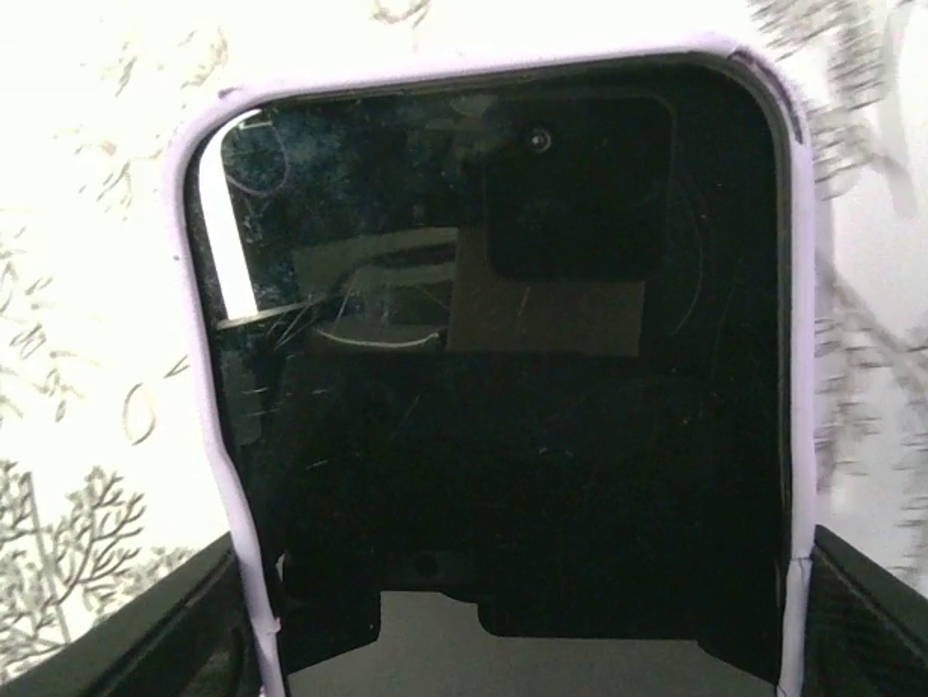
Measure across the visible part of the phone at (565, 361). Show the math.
Physical size ≈ 7.8 cm
Edge pixels: (194, 363), (811, 361)
Size in the image = √((811 − 194)² + (363 − 361)²) = 617 px
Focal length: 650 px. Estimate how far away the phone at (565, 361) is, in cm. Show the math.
Depth = focal length × physical size ÷ size in the image = 650 × 7.8 ÷ 617 = 8.2 cm
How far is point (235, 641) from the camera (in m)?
0.083
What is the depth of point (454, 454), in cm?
8.2
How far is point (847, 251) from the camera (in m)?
0.091
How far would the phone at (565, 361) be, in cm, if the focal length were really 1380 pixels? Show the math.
Depth = focal length × physical size ÷ size in the image = 1380 × 7.8 ÷ 617 = 17.4 cm
